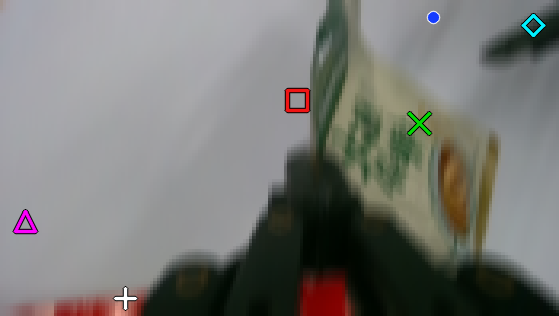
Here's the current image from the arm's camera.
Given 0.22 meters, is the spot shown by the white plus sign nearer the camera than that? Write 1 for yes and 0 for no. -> 1
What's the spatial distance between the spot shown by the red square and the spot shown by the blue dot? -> 0.148 meters
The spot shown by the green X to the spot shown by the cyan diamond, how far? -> 0.067 meters
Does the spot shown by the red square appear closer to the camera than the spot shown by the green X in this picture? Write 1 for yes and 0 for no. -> 0
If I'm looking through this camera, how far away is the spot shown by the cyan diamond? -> 0.137 meters
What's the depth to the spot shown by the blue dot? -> 0.248 meters
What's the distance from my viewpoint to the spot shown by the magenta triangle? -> 0.182 meters
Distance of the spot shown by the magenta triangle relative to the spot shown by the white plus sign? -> 0.087 meters
